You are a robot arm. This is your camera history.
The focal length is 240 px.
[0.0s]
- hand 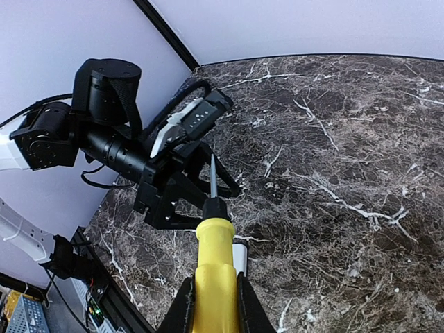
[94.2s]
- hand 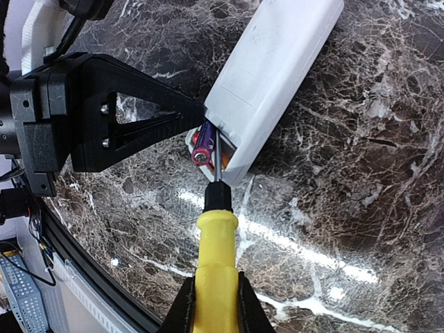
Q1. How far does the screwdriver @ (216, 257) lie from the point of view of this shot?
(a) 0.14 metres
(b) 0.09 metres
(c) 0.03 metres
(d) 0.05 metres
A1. (b)

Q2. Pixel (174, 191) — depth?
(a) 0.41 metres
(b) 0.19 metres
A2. (b)

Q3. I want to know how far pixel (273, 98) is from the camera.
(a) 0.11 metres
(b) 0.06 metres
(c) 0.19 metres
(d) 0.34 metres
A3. (a)

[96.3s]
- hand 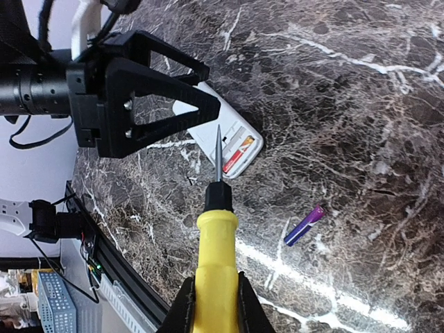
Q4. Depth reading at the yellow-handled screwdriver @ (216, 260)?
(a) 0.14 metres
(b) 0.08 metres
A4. (b)

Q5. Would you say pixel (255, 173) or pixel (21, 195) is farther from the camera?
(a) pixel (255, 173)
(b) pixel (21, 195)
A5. (b)

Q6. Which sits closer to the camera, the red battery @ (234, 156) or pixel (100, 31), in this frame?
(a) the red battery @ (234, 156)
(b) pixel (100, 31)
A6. (b)

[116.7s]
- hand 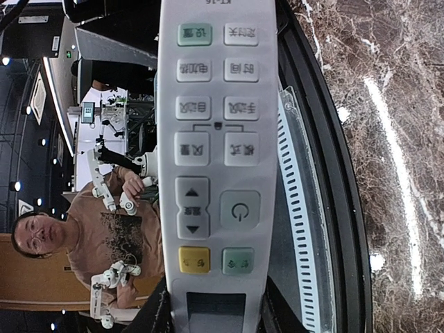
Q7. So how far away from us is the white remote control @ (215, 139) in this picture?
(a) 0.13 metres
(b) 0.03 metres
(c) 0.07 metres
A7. (c)

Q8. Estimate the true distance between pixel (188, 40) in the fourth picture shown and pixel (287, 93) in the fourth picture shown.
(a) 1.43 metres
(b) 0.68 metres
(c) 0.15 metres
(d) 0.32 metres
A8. (d)

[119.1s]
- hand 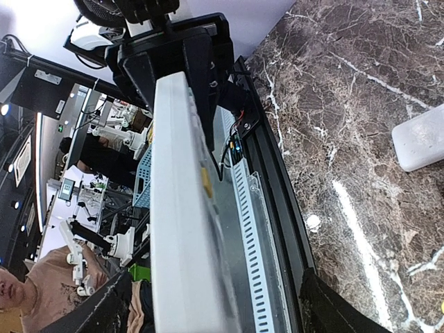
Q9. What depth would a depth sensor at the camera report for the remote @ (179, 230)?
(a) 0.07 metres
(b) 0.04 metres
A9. (a)

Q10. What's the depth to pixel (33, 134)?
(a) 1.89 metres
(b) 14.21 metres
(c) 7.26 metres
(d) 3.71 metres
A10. (d)

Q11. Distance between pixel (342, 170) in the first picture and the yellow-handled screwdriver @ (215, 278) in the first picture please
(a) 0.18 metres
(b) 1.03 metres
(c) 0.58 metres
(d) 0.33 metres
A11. (d)

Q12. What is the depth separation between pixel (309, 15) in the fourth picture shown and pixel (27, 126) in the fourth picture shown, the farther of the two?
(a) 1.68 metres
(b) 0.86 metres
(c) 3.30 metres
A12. (c)

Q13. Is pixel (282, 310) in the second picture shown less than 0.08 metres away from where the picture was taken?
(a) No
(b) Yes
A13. (a)

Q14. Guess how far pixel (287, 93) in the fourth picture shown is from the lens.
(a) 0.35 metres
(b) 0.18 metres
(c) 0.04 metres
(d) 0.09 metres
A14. (a)

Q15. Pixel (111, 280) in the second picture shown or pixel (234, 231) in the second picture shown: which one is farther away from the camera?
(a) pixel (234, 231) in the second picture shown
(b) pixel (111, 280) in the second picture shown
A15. (b)

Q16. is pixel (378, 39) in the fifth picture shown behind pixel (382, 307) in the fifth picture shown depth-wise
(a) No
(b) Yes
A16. (b)

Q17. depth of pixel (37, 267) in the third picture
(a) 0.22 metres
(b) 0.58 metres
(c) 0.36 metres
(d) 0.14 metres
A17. (b)

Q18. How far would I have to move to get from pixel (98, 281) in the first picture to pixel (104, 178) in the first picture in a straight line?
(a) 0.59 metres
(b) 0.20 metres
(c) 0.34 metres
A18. (c)

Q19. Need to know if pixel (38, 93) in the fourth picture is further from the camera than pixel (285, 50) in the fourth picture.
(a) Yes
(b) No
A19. (a)

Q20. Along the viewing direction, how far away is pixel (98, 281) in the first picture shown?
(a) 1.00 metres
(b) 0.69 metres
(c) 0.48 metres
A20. (c)

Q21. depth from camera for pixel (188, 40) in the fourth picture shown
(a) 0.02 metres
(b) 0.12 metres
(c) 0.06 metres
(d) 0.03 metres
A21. (c)

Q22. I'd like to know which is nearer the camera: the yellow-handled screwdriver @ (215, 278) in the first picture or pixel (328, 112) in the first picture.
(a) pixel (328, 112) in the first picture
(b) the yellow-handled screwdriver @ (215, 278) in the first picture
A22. (b)

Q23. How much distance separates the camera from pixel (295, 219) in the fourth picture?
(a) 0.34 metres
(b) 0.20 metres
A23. (a)

